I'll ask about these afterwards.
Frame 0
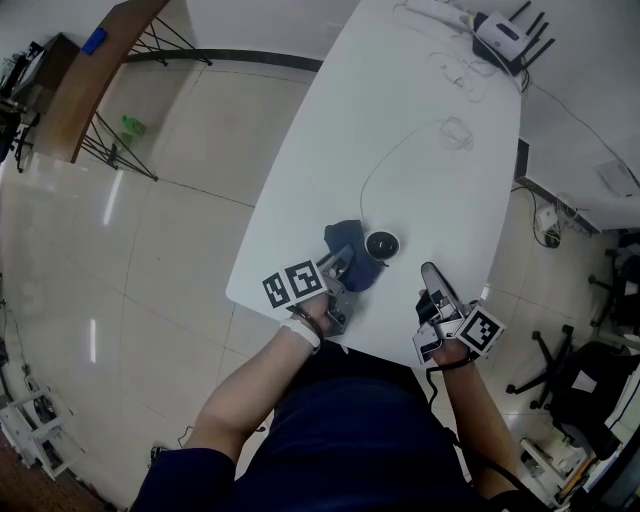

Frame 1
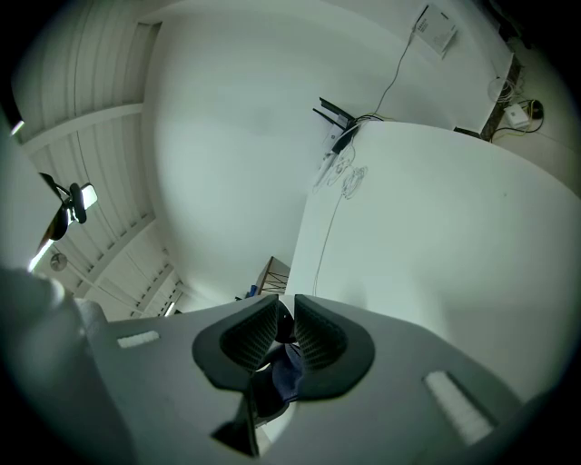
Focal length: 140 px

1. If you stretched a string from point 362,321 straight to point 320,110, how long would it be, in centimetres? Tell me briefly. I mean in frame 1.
100.6 cm
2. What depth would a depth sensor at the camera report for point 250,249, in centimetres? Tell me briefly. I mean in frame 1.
Roughly 162.2 cm from the viewpoint.
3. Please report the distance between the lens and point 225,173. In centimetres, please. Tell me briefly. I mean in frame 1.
Roughly 106.7 cm.
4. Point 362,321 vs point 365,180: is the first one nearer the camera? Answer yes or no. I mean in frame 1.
yes
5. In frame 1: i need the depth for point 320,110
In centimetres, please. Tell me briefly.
Looks like 67.5 cm.
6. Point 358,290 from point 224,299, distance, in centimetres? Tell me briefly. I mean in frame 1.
Roughly 384.4 cm.
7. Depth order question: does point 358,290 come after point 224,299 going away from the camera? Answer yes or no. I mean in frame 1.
no
